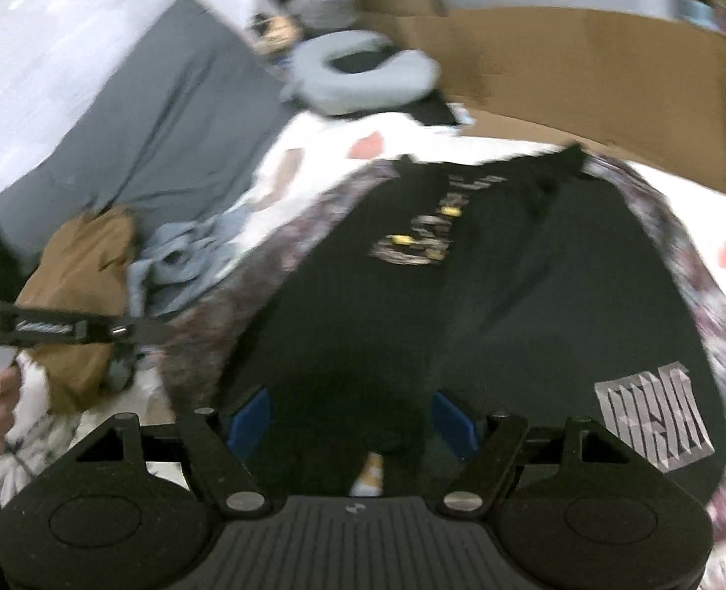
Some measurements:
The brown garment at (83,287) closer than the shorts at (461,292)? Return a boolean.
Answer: False
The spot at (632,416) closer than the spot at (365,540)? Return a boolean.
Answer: False
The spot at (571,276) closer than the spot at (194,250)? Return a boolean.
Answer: True
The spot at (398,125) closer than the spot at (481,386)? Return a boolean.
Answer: False
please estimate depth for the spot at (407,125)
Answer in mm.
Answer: That's 573 mm.
